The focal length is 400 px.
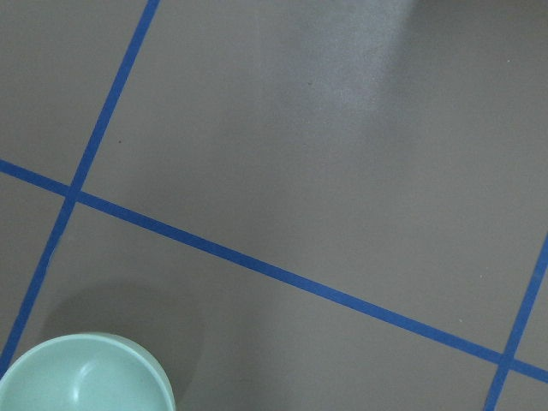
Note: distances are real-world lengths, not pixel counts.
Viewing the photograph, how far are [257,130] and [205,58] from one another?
0.258 feet

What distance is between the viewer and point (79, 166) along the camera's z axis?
344 millimetres

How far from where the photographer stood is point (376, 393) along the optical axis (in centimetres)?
34.0

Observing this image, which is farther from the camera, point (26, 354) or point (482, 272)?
point (482, 272)

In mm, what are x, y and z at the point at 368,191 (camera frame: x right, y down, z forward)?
(82, -11, 344)

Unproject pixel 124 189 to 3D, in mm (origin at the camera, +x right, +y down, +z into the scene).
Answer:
(-130, -13, 344)

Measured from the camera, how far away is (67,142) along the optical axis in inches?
13.57

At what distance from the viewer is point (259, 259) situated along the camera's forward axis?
1.123 feet

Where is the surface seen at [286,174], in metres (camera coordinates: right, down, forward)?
(0.011, -0.026, 0.344)

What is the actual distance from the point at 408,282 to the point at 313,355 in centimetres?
10.3

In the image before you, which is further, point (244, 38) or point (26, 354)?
point (244, 38)

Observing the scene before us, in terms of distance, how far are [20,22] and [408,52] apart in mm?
344

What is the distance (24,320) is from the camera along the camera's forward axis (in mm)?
340

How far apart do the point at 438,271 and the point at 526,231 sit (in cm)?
8.4

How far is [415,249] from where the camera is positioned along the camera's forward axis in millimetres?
343

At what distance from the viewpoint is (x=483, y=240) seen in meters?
0.343

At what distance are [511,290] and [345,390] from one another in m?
0.168

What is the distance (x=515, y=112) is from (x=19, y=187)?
0.439 meters

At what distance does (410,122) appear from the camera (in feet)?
1.135

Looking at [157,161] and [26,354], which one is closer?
[26,354]

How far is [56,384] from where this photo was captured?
319 mm
